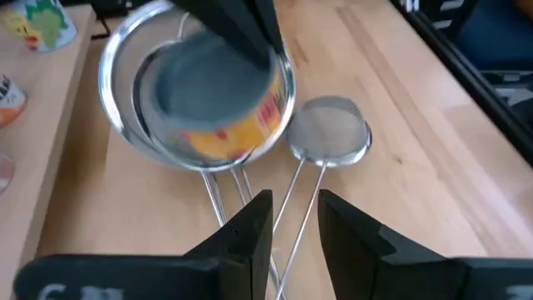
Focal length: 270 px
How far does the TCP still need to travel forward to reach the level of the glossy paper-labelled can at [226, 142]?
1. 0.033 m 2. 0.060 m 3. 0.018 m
1

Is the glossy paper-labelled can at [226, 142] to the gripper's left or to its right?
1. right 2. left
2

